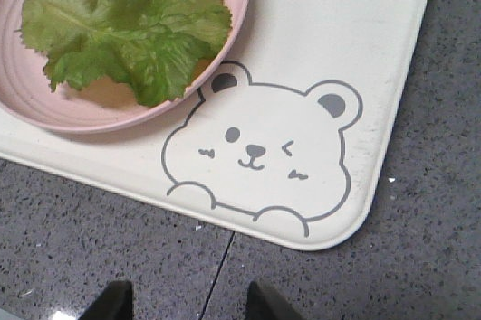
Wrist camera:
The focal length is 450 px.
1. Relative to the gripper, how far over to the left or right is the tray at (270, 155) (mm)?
49 mm right.
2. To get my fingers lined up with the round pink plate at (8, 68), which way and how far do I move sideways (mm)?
128 mm left.
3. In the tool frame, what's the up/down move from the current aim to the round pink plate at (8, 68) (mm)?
45 mm up.
